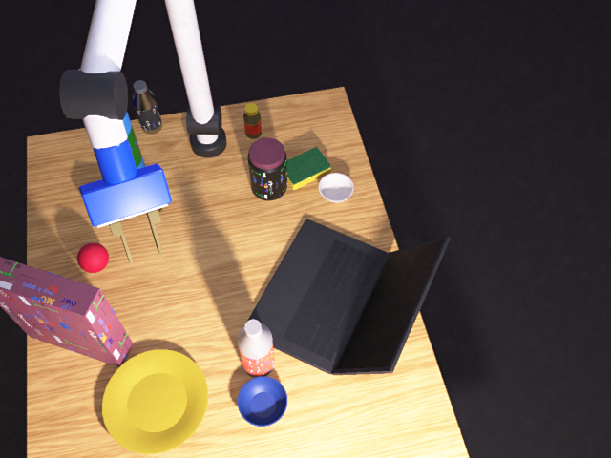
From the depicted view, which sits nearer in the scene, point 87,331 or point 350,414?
point 87,331

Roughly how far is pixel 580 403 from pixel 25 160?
2335 millimetres

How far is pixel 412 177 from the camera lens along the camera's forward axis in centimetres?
266.3

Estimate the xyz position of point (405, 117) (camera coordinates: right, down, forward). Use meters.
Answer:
(0.438, -0.489, 2.829)

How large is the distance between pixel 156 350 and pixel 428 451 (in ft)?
1.89

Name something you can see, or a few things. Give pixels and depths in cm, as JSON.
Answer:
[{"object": "bottle", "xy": [252, 121], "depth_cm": 157.5}, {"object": "laptop", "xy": [347, 300], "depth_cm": 138.9}, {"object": "bowl", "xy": [263, 401], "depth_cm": 128.4}, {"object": "box", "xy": [63, 312], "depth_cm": 111.3}]

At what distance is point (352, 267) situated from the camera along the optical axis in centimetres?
143.0

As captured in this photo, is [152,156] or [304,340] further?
[152,156]

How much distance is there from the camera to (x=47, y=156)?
159.5 centimetres

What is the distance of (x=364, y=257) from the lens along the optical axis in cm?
144.4

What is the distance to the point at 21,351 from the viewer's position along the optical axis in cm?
226.1

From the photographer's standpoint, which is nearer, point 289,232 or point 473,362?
point 289,232

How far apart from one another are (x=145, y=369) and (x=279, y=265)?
1.175 ft

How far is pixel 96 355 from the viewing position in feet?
4.25

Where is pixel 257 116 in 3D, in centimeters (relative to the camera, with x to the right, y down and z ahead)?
(-11.8, -27.4, 157.4)

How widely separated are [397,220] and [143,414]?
151.1 centimetres

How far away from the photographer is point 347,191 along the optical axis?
154.2 cm

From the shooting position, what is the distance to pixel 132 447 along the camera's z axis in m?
1.22
